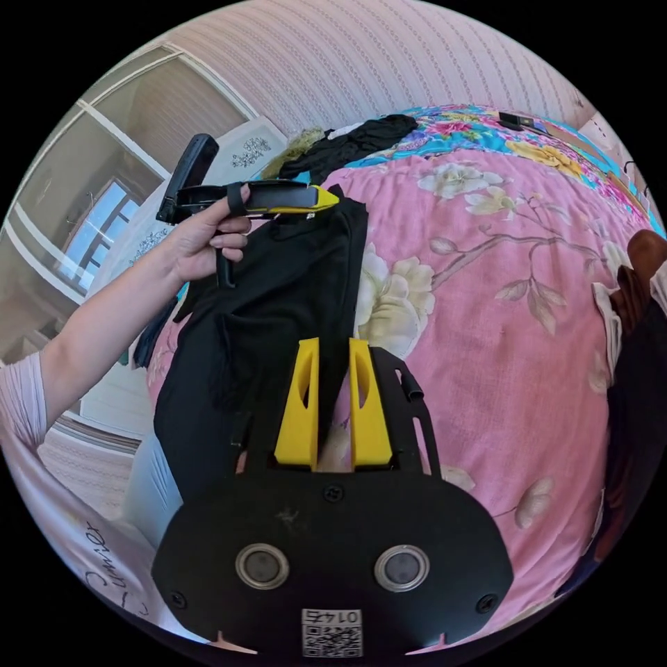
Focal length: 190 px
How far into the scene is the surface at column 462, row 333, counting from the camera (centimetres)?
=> 13.0 centimetres
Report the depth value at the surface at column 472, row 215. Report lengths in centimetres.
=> 15.3 centimetres
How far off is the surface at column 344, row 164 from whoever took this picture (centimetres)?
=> 38.6 centimetres
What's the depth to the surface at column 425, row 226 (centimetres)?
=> 18.8 centimetres
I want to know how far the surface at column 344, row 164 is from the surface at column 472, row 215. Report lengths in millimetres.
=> 417 millimetres
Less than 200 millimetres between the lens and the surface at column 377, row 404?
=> yes
